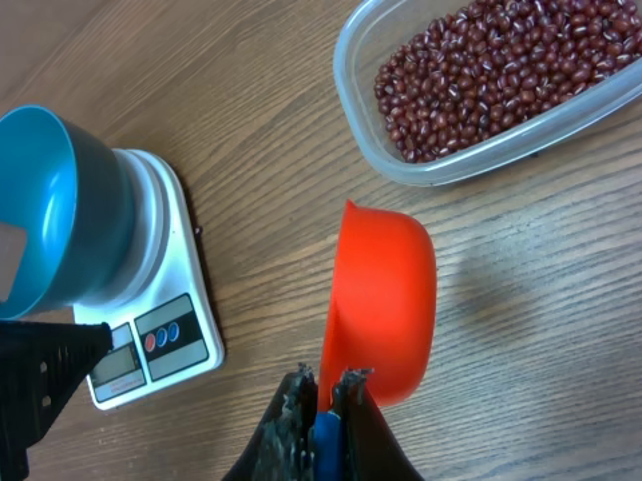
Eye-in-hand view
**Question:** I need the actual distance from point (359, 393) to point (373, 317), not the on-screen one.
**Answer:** 3.3 cm

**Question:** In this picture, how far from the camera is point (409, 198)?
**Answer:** 29.0 cm

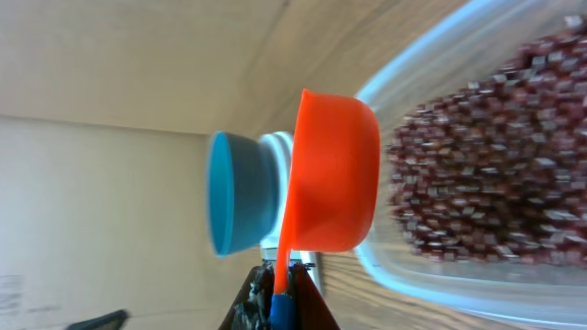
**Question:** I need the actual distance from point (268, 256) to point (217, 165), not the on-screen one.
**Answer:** 15.9 cm

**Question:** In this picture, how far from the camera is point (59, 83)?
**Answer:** 73.6 cm

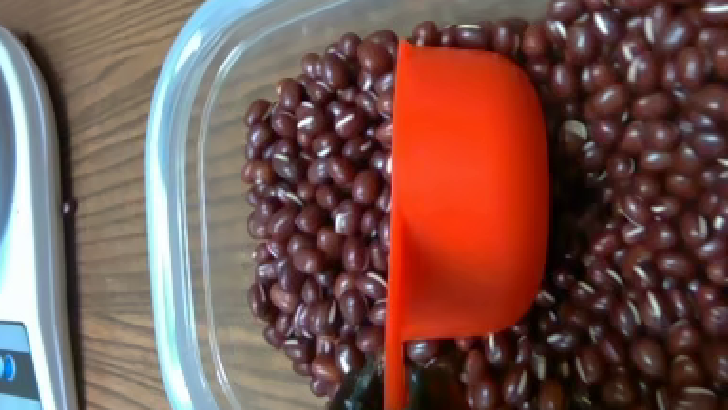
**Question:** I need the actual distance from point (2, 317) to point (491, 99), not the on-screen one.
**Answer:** 30.6 cm

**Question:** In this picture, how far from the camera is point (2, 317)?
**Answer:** 32.6 cm

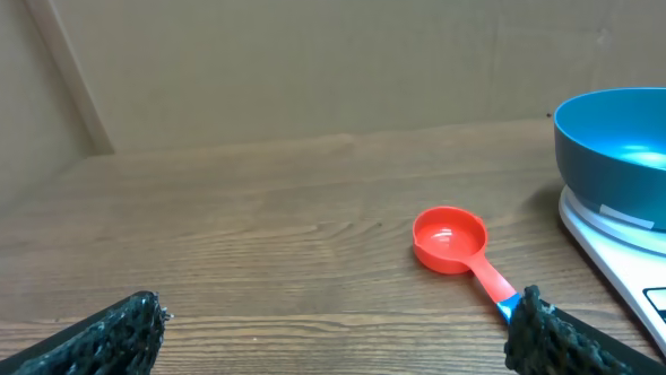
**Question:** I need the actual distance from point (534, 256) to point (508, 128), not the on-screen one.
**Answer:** 28.6 cm

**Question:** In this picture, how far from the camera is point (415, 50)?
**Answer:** 53.7 cm

